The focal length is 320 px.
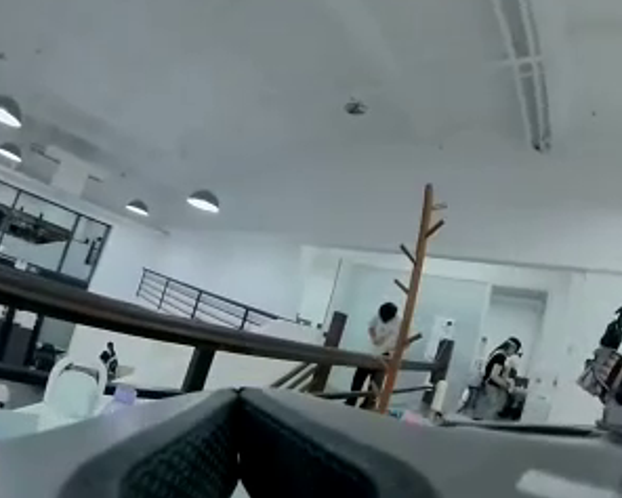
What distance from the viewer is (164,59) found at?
322.0 cm

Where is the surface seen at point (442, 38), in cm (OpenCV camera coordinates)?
(121.9, -178.6, 246.5)

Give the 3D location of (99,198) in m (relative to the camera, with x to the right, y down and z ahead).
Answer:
(-4.197, -1.013, 5.413)

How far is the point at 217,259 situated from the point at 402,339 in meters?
5.03

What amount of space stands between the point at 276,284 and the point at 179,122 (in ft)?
9.90

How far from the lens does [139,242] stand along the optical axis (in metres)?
5.79

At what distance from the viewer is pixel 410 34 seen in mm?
2516

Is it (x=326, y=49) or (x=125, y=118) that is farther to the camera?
(x=125, y=118)

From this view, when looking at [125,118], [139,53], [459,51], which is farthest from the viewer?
[125,118]

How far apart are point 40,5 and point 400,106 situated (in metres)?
4.29

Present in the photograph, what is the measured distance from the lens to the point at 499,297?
4455 mm

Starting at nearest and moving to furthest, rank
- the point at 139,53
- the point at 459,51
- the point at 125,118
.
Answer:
the point at 459,51
the point at 139,53
the point at 125,118

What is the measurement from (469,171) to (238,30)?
9.785 feet

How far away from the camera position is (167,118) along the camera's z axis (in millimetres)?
4355

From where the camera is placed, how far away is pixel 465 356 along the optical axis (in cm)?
431.8

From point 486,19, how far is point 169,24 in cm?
302.3

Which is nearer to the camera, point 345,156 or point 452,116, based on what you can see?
point 452,116

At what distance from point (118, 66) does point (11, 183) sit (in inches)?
142.85

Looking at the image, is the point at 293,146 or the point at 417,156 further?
the point at 293,146

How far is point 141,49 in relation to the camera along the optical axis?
3.04m

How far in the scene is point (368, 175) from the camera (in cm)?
426.8

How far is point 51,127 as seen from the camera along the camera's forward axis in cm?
450.6

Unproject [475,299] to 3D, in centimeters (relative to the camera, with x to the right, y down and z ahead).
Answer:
(235.4, 71.4, 446.1)
